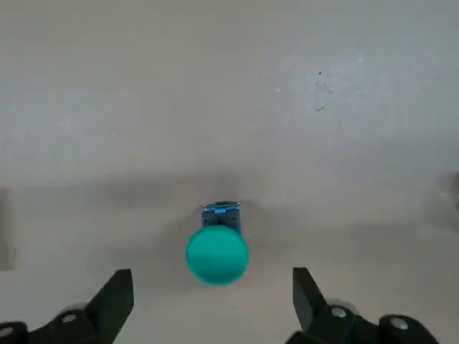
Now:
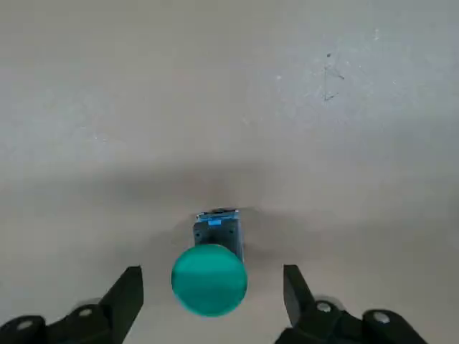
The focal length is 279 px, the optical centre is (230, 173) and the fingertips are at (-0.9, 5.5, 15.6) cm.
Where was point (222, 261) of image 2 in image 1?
[228, 238]
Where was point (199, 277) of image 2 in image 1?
[208, 251]
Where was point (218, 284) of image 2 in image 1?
[224, 257]
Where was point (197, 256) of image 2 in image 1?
[208, 233]
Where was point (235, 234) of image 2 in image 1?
[237, 221]
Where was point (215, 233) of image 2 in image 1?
[220, 219]
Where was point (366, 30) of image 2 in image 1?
[350, 54]
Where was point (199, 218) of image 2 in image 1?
[205, 208]
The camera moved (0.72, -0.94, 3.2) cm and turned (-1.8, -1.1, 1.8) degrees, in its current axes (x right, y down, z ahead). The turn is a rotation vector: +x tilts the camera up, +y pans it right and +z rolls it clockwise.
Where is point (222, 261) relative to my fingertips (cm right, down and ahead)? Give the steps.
Same point in image 1: (228, 238)
Lens distortion: small
Without the rotation = (228, 238) rotated by (1.8, 1.1, -1.8) degrees = (235, 229)
Disparity in y = 229 − 261 = -32 px
Pixels from centre = 229 − 173 = 56 px
Depth = (focal length × move down − pixels from centre × move ahead) ÷ disparity = (279 × (-0.94) − 56 × 3.2) ÷ (-32) = (-262.26 − 179.2) ÷ (-32) = -441.46 ÷ (-32) = 13.8 cm
Right of the camera = (x − centre x) × depth ÷ focal length = (222 − 230) × 13.8 ÷ 279 = -0.4 cm
Down from the camera = (y − centre y) × depth ÷ focal length = (261 − 173) × 13.8 ÷ 279 = 4.4 cm
Offset = (right, down, depth) − fingertips = (-0.4, 4.4, 13.8) − (-0.9, 5.5, 15.6) = (0.5, -1.1, -1.8) cm
Would the fingertips close on that exact spot? maybe
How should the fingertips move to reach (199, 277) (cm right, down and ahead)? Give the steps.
Same point in image 1: (208, 251)
Lens distortion: small
Without the rotation = (208, 251) rotated by (1.8, 1.1, -1.8) degrees = (216, 242)
Disparity in y = 242 − 277 = -35 px
Pixels from centre = 242 − 173 = 69 px
Depth = (focal length × move down − pixels from centre × move ahead) ÷ disparity = (279 × (-0.94) − 69 × 3.2) ÷ (-35) = (-262.26 − 220.8) ÷ (-35) = -483.06 ÷ (-35) = 13.8 cm
Right of the camera = (x − centre x) × depth ÷ focal length = (199 − 230) × 13.8 ÷ 279 = -1.5 cm
Down from the camera = (y − centre y) × depth ÷ focal length = (277 − 173) × 13.8 ÷ 279 = 5.1 cm
Offset = (right, down, depth) − fingertips = (-1.5, 5.1, 13.8) − (-0.9, 5.5, 15.6) = (-0.6, -0.4, -1.8) cm
Would the fingertips close on that exact spot? yes
